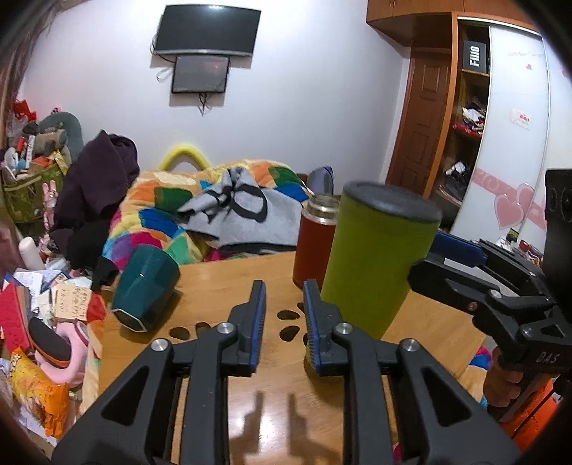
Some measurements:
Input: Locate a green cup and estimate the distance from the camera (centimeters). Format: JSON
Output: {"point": [372, 265], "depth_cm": 10.9}
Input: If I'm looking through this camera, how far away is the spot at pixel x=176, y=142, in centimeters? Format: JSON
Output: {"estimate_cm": 142.0}
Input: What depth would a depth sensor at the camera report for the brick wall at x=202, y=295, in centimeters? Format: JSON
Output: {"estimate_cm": null}
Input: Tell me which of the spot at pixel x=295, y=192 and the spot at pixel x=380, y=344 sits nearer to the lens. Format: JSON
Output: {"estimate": "spot at pixel x=380, y=344"}
